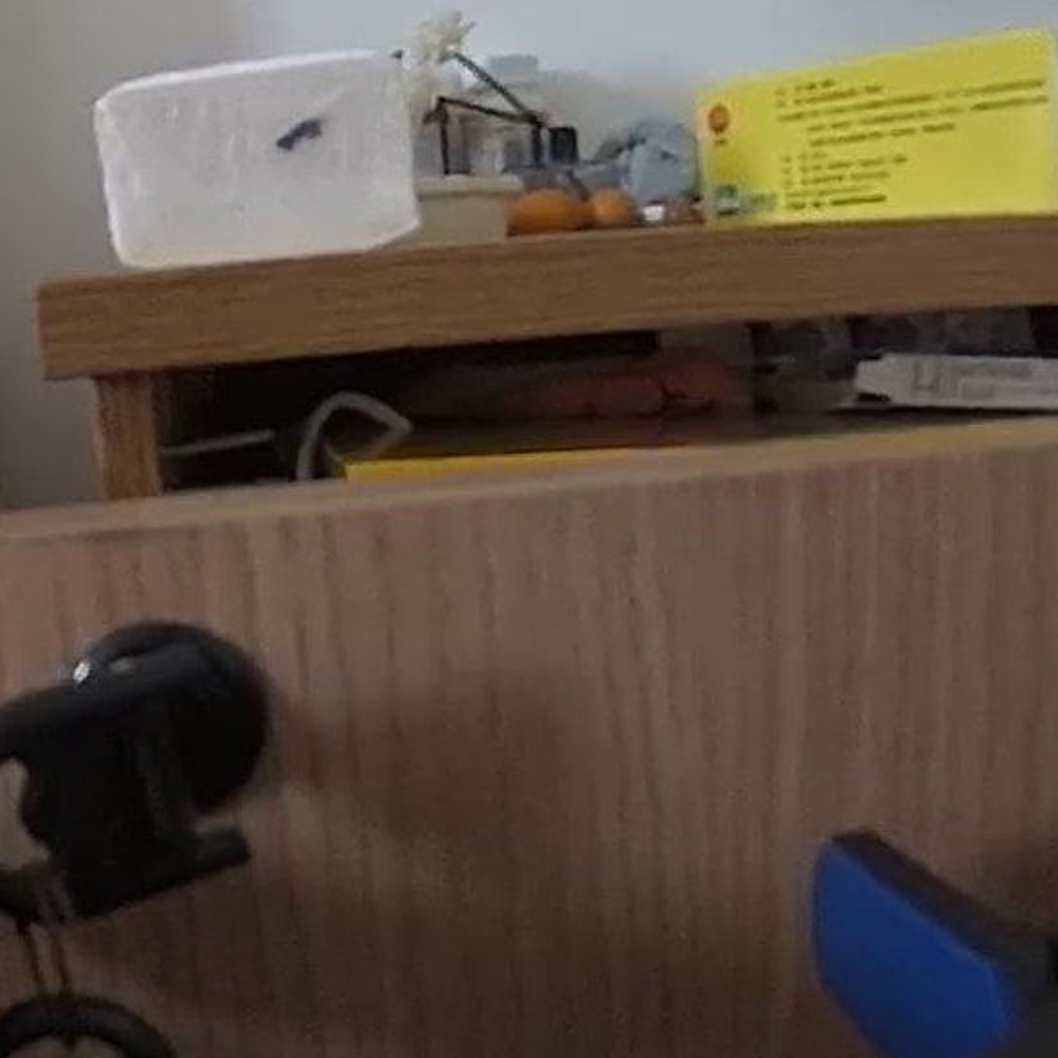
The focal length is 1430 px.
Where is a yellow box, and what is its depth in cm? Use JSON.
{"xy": [1006, 122], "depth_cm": 37.1}
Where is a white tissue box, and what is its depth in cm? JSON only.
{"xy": [267, 157], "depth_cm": 39.4}
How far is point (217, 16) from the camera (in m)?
0.767
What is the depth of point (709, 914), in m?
0.163
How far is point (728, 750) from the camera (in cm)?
16.1
